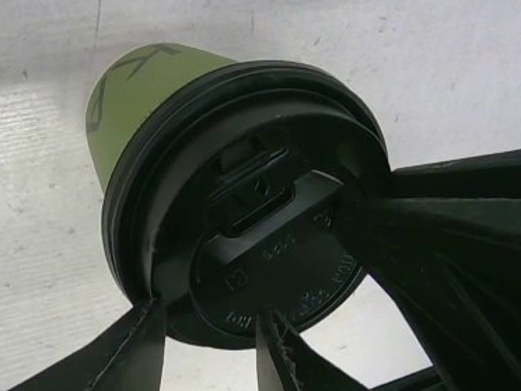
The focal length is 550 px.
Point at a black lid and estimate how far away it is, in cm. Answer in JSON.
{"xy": [230, 181], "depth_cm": 13.8}
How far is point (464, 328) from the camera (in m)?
0.13
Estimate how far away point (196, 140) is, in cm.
13.5
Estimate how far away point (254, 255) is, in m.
0.16
